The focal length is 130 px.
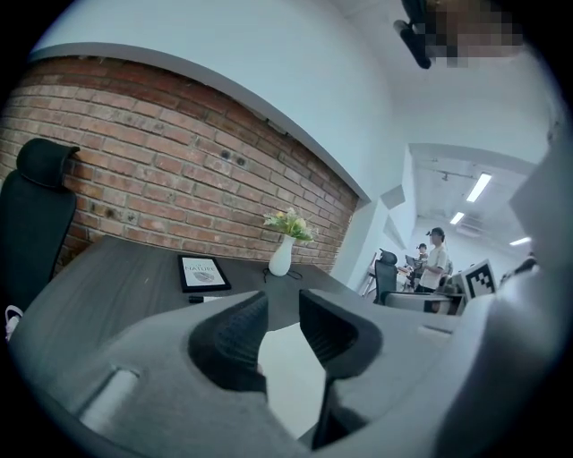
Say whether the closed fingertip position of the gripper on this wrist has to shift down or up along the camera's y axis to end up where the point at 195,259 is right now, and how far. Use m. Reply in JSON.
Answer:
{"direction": "down", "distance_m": 0.074}

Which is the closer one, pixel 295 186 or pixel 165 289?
pixel 165 289

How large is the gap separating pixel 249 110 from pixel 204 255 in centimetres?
67.5

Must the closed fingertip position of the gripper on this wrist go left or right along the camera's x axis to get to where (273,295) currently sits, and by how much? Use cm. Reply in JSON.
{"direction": "left", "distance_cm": 5.1}

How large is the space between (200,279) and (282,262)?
360mm

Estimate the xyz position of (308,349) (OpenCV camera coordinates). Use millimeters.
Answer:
(59, 313, 273)

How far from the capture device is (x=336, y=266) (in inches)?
46.65

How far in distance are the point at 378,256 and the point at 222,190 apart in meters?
1.846

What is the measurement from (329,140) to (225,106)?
0.512 meters

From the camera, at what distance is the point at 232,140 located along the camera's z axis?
0.488 m

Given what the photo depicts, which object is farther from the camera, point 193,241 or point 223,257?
point 223,257

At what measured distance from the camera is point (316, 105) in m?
0.499

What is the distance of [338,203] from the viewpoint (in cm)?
100.6

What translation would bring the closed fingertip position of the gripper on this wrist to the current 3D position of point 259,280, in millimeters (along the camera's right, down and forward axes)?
(-115, 168, 421)

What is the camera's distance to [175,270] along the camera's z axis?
359mm

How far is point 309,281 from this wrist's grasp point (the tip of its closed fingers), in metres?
0.637

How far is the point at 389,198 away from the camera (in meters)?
1.096

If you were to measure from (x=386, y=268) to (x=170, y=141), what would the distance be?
207.5 cm

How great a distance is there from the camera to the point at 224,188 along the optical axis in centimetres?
52.9

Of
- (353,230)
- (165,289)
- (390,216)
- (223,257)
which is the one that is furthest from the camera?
(390,216)

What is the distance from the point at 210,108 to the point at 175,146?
204 mm

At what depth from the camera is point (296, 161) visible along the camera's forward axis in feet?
2.272

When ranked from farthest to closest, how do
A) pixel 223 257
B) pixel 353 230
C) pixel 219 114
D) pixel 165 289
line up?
pixel 353 230, pixel 223 257, pixel 219 114, pixel 165 289

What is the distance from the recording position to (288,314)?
1.272 ft

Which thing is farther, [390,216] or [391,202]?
[390,216]

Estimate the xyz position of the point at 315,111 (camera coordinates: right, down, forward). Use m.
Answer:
(0.141, -0.536, 0.508)

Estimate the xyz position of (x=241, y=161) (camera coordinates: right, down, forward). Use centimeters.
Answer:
(-18.9, -28.3, 53.7)
